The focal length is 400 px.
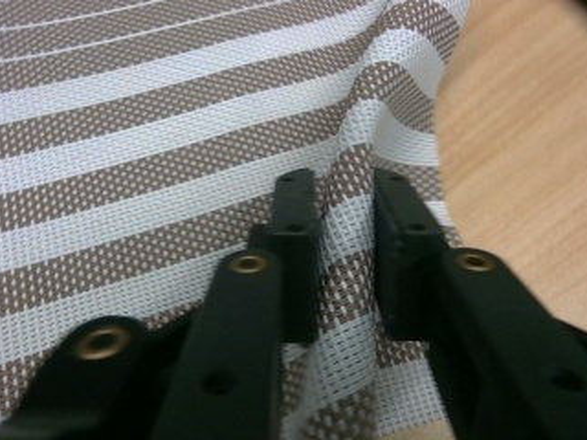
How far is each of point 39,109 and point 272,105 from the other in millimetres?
68

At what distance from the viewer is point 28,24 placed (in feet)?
0.432

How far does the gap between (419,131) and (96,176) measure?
0.301 feet

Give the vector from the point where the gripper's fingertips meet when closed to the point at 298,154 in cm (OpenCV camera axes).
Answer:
(-0.9, -1.4, 0.7)

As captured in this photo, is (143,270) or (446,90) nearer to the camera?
(143,270)

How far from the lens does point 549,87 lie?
132 mm

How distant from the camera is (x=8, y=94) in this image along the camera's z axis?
0.121 metres

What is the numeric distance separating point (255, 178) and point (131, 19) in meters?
0.073

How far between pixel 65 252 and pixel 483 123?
130 mm

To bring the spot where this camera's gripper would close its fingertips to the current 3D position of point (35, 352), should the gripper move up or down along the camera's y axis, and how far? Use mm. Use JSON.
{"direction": "down", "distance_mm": 37}

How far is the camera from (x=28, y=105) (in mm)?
120

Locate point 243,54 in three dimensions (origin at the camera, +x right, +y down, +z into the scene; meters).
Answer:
(-0.016, -0.053, 0.127)

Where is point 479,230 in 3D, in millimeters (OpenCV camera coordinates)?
(56, 3, 116)

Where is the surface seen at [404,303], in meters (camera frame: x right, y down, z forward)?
(0.021, 0.016, 0.073)

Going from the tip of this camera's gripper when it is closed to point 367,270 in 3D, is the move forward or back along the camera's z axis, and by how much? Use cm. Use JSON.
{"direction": "back", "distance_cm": 2.5}

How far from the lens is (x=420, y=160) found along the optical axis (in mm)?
112

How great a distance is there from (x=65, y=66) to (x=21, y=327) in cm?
7.7

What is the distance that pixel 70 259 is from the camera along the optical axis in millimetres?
106

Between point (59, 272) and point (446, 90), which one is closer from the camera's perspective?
point (59, 272)

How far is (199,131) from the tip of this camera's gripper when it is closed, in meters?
0.044

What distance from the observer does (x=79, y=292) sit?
103mm

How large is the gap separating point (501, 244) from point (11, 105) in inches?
5.87

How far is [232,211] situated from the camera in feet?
0.357

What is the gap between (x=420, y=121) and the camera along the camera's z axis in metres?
0.115

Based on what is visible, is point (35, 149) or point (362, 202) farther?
point (35, 149)
